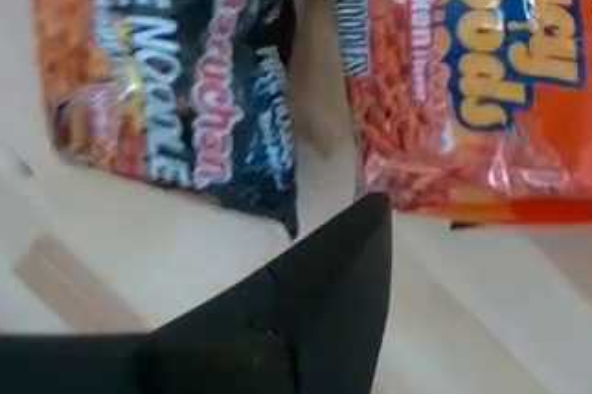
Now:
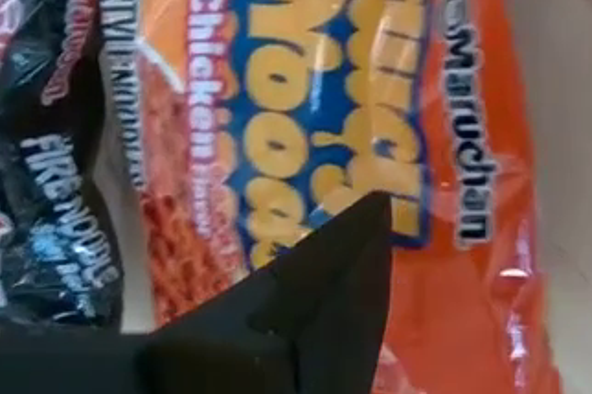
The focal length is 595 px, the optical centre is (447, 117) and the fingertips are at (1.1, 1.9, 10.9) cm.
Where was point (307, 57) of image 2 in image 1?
out of view
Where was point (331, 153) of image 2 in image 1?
[519, 34]
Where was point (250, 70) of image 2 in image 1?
out of view
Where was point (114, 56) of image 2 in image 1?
out of view
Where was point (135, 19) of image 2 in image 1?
out of view
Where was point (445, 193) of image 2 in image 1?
out of view
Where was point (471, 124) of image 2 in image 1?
out of view
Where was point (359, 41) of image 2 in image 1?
out of view
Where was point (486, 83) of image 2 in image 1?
out of view
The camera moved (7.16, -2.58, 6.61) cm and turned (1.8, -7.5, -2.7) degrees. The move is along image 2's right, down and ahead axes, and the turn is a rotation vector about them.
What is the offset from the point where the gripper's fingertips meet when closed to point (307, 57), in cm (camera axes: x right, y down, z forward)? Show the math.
Same point in image 1: out of view, so can't triangulate
Estimated depth ≈ 11.9 cm
Right of the camera = (x - centre x) * depth / focal length = (307 - 447) * 11.9 / 595 = -2.8 cm
Down from the camera = (y - centre y) * depth / focal length = (57 - 117) * 11.9 / 595 = -1.2 cm
From the fingertips = (right, down, depth) - fingertips = (-2.8, -1.2, 11.9) - (1.1, 1.9, 10.9) = (-3.9, -3.1, 1.0) cm
Would the fingertips close on that exact spot? no
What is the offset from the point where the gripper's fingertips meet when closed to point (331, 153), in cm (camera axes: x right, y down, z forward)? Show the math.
Same point in image 1: (519, 34)
Lens distortion: small
Corrected for the turn = (519, 34) rotated by (-1.8, 7.5, 2.7) degrees = (603, 57)
Disparity in x = 603 - 331 = 272 px
Pixels from centre = 603 - 447 = 156 px
Depth = (focal length * move right - pixels from centre * move ahead) / disparity = (595 * 7.16 - 156 * 6.61) / 272 = (4260.2 - 1031.16) / 272 = 3229.04 / 272 = 11.9 cm
Right of the camera = (x - centre x) * depth / focal length = (331 - 447) * 11.9 / 595 = -2.3 cm
Down from the camera = (y - centre y) * depth / focal length = (153 - 117) * 11.9 / 595 = 0.7 cm
From the fingertips = (right, down, depth) - fingertips = (-2.3, 0.7, 11.9) - (1.1, 1.9, 10.9) = (-3.4, -1.2, 1.0) cm
Would the fingertips close on that exact spot? maybe
